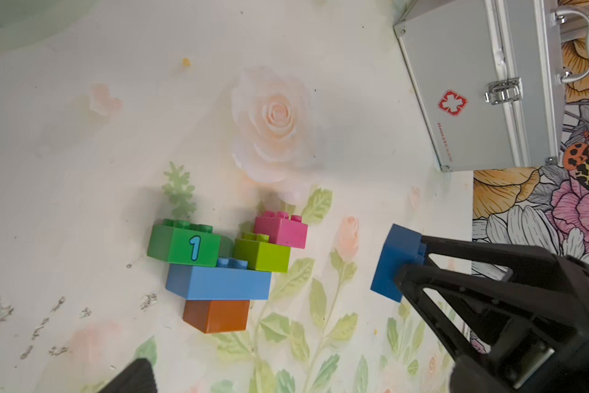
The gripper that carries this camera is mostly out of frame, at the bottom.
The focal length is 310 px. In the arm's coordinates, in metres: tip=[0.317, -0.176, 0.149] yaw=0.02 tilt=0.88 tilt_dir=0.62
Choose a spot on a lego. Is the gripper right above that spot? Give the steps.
Lego: pixel (217, 281)
Going straight down, the gripper lands at: (143, 282)
Error right in the image ≈ 0.034 m
Error up in the image ≈ -0.001 m
Image right, in the arm's axes = (cos(yaw), sin(yaw)) = (cos(0.02), sin(0.02)) = (1.000, 0.020)
Image up, in the arm's axes = (-sin(yaw), cos(yaw)) = (-0.020, 1.000)
Move = error right * image right + error up * image up = 0.034 * (1.000, 0.020) + (-0.001) * (-0.020, 1.000) = (0.034, 0.000) m
Target = tip + move = (0.317, -0.176) + (0.034, 0.000) = (0.351, -0.176) m
Distance to move = sqrt(0.034^2 + 0.000^2) = 0.034 m
Lined up (within 0.02 m)? 0.034 >= 0.02, so no
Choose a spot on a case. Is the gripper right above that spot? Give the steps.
Case: pixel (461, 53)
Going straight down, the gripper lands at: (143, 282)
Error right in the image ≈ 0.372 m
Error up in the image ≈ 0.227 m
Image right, in the arm's axes = (cos(yaw), sin(yaw)) = (cos(0.02), sin(0.02)) = (1.000, 0.020)
Image up, in the arm's axes = (-sin(yaw), cos(yaw)) = (-0.020, 1.000)
Move = error right * image right + error up * image up = 0.372 * (1.000, 0.020) + 0.227 * (-0.020, 1.000) = (0.367, 0.234) m
Target = tip + move = (0.317, -0.176) + (0.367, 0.234) = (0.684, 0.058) m
Distance to move = sqrt(0.367^2 + 0.234^2) = 0.435 m
Lined up (within 0.02 m)? 0.435 >= 0.02, so no
